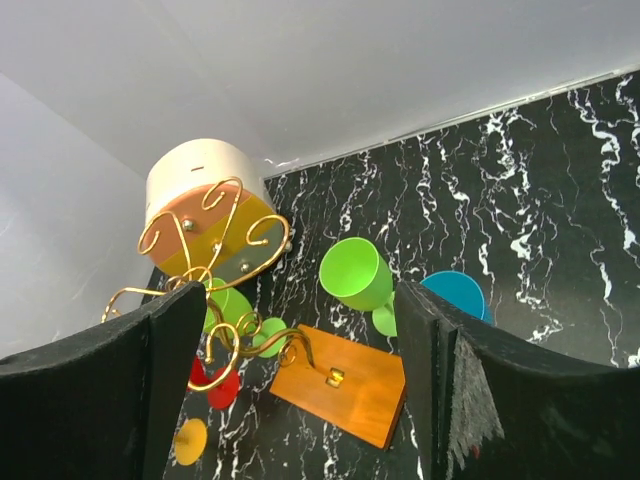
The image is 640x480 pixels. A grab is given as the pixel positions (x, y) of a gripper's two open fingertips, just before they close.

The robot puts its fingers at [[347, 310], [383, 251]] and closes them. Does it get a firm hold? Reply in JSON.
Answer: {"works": true}

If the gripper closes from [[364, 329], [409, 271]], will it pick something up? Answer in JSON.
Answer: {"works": false, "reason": "slips"}

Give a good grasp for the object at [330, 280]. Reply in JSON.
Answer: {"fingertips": [[336, 302], [384, 254]]}

